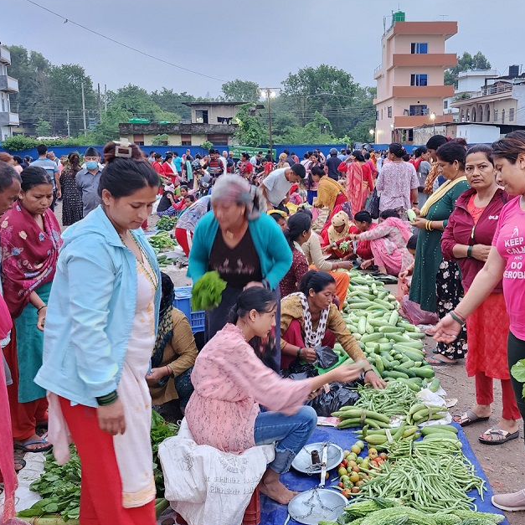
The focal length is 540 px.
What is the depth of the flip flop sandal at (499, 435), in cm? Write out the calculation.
Edge pixels: (479, 435), (519, 435)
Physical size ≈ 28.7 cm
Size in the image = 519 − 479 = 40 px
Distance from the camera = focal length × physical size / size in the image = 540 × 28.7 / 40 = 387.4 cm
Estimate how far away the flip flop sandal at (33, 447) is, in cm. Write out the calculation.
Edge pixels: (13, 447), (52, 446)
Physical size ≈ 27.0 cm
Size in the image = √((52 − 13)² + (447 − 446)²) = 39 px
Distance from the camera = focal length × physical size / size in the image = 540 × 27.0 / 39 = 373.8 cm
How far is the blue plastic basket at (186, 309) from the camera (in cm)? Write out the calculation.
Edge pixels: (176, 286), (201, 331)
Physical size ≈ 43.7 cm
Size in the image = √((201 − 176)² + (331 − 286)²) = 51 px
Distance from the camera = focal length × physical size / size in the image = 540 × 43.7 / 51 = 462.7 cm
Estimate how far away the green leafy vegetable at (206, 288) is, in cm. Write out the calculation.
Edge pixels: (208, 271), (208, 309)
Physical size ≈ 24.5 cm
Size in the image = 309 − 271 = 38 px
Distance from the camera = focal length × physical size / size in the image = 540 × 24.5 / 38 = 348.2 cm
